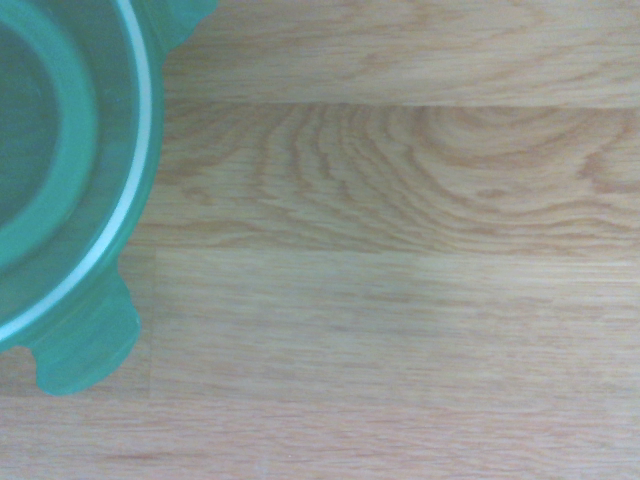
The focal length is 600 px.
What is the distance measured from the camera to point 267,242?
182 mm

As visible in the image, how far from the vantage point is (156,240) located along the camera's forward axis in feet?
0.597

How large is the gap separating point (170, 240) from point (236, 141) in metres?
0.036

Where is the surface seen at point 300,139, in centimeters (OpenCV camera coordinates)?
(-0.6, -2.9, 18.2)

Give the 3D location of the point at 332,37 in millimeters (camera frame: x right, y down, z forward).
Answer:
(3, -59, 183)

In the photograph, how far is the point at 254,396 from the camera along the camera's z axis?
181 millimetres

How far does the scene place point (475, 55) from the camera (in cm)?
18.2

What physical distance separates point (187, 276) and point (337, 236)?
1.83 inches

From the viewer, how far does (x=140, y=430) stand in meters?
0.181

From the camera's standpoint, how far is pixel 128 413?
0.181 m

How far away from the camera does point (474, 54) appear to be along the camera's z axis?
0.597 feet

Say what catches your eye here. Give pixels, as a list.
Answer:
- lid (69, 181)

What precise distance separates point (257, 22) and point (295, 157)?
1.66 inches

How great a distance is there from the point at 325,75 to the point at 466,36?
0.143 ft

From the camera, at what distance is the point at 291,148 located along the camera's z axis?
0.597 ft
